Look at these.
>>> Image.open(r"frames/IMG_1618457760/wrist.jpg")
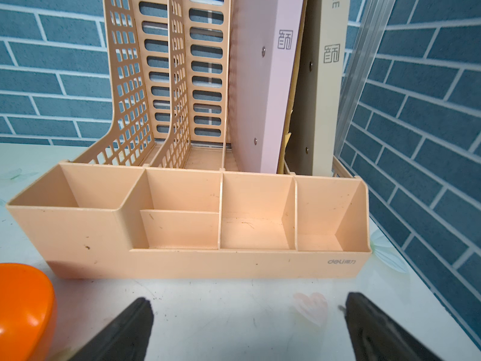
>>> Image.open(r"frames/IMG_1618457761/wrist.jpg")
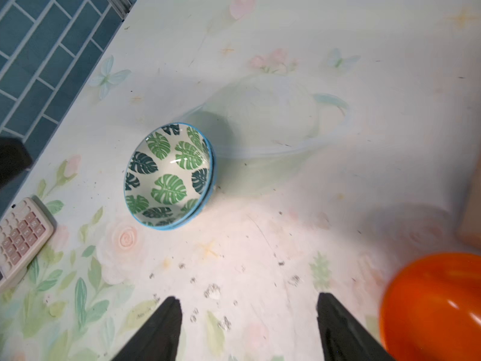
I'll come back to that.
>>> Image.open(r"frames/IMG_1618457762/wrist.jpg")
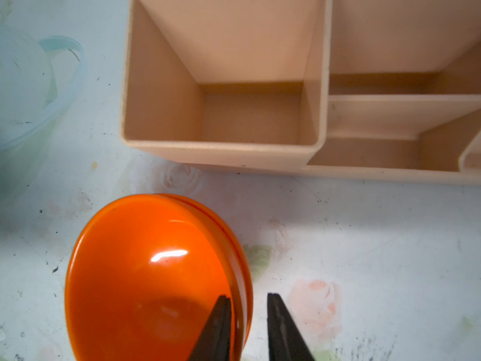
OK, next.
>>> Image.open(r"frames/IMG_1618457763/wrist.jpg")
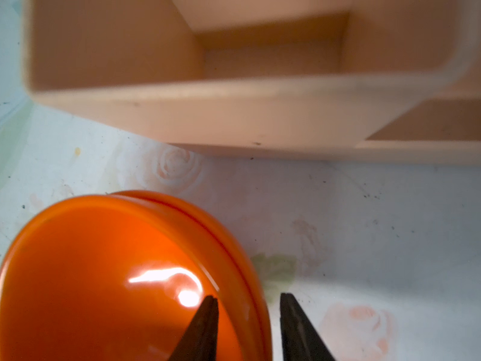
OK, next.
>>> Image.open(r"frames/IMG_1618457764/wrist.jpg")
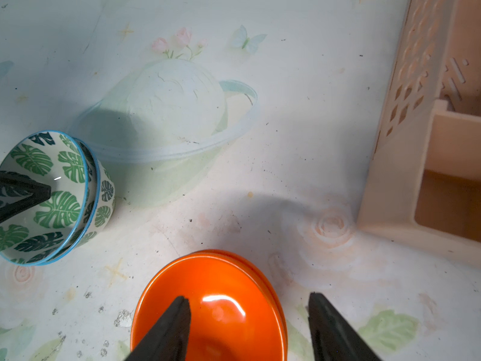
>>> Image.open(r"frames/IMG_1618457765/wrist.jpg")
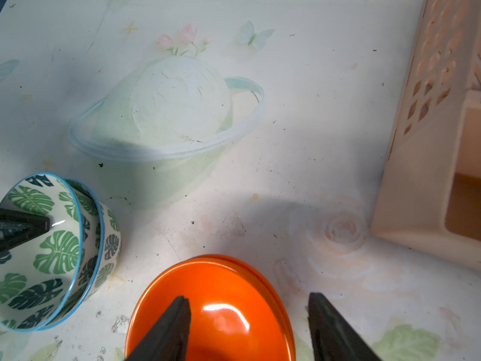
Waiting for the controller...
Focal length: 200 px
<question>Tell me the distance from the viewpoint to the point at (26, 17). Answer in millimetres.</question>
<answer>385mm, roughly.</answer>
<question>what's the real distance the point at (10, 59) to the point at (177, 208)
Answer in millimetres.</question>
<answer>Roughly 424mm.</answer>
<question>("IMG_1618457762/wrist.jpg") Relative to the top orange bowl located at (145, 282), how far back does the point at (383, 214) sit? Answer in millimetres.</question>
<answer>Estimated 30mm.</answer>
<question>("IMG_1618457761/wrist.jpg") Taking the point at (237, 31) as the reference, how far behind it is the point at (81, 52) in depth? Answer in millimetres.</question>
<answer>Approximately 116mm.</answer>
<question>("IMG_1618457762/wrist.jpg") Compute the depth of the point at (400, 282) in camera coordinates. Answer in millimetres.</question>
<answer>Close to 153mm.</answer>
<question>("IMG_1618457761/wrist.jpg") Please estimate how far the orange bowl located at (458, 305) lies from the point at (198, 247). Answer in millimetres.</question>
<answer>Somewhere around 269mm.</answer>
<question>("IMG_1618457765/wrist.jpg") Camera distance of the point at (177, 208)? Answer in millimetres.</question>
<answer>Around 229mm.</answer>
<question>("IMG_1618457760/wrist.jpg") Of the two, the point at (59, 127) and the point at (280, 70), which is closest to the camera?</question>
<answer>the point at (280, 70)</answer>
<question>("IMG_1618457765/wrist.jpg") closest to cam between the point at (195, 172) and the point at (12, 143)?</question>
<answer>Closer: the point at (195, 172)</answer>
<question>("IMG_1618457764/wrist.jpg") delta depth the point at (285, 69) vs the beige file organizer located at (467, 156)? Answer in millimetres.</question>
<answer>It's 112mm deeper.</answer>
